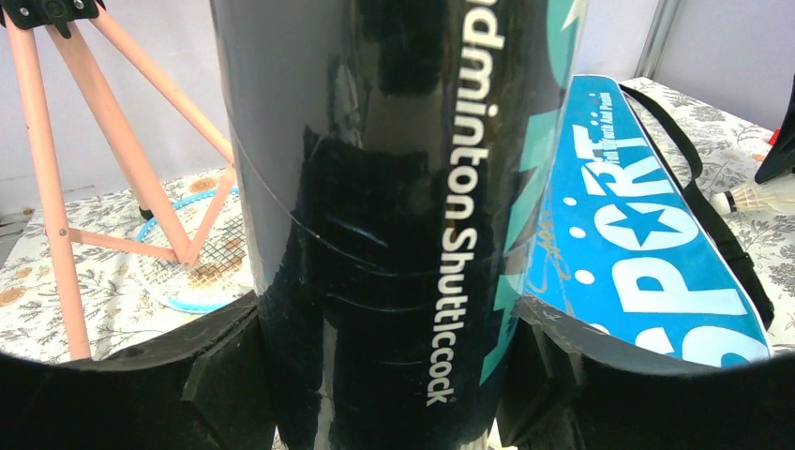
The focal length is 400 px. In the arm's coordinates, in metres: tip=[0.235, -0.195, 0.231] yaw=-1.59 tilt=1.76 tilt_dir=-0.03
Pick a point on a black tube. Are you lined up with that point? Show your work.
Black tube: at (387, 91)
Where the gripper would land if lowered vertically: below the image
Error right in the image ≈ 0.005 m
Error up in the image ≈ -0.049 m (as if seen from straight overhead; perspective puts the point's pixel above the landing spot)
Image right, in the arm's axes = (cos(yaw), sin(yaw)) = (cos(-1.59), sin(-1.59)) = (-0.019, -1.000)
Image up, in the arm's axes = (-sin(yaw), cos(yaw)) = (1.000, -0.019)
Move = error right × image right + error up × image up = 0.005 × (-0.019, -1.000) + (-0.049) × (1.000, -0.019) = (-0.049, -0.004) m
New position = tip + move = (0.235, -0.195) + (-0.049, -0.004) = (0.186, -0.199) m
Length of the move = √((-0.049)² + (-0.004)²) = 0.049 m
Lined up (within 0.02 m)? 0.049 ≥ 0.02, so no
